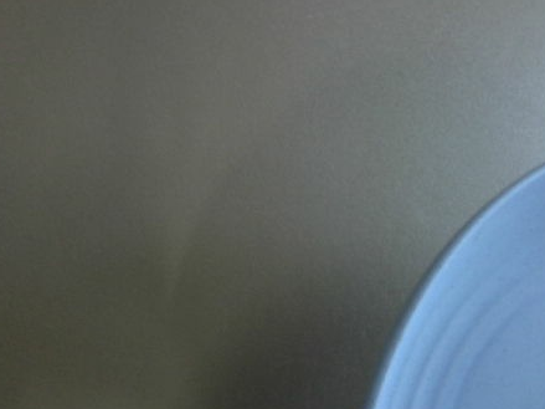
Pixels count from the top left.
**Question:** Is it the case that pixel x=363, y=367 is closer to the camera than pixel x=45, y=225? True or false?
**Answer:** false

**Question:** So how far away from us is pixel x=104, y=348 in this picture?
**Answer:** 7.2 inches

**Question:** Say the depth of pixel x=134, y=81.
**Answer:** 7.5 inches

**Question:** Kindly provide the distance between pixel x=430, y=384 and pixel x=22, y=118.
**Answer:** 5.7 inches

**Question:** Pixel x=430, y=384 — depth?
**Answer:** 6.6 inches

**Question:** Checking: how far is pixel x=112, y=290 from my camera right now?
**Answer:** 7.3 inches

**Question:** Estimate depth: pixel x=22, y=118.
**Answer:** 7.0 inches

